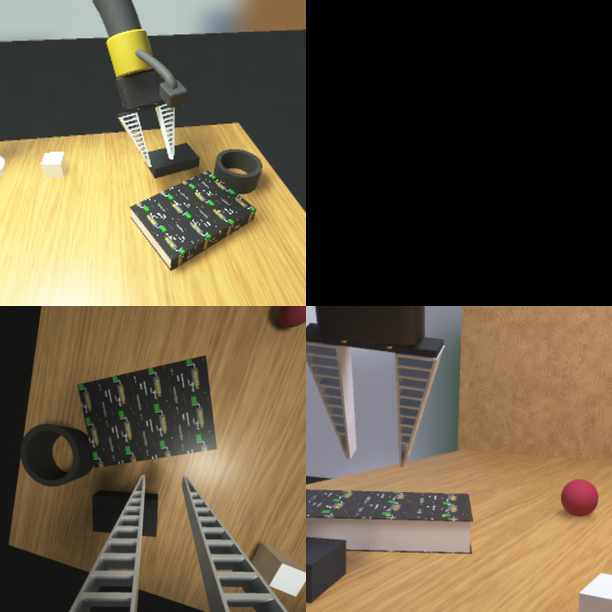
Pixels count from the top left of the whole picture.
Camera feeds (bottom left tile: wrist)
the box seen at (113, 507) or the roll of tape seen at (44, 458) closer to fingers the box
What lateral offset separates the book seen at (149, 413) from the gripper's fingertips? left: 0.018 meters
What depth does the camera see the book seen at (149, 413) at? approximately 0.196 meters
